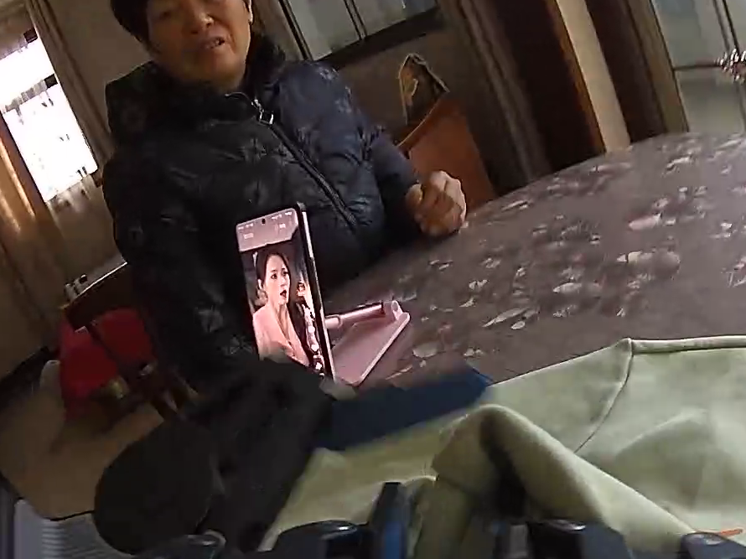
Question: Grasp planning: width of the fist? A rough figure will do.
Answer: ~69 mm

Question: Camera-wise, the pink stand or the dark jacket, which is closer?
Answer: the pink stand

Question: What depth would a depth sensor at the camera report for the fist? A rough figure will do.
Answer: ~776 mm

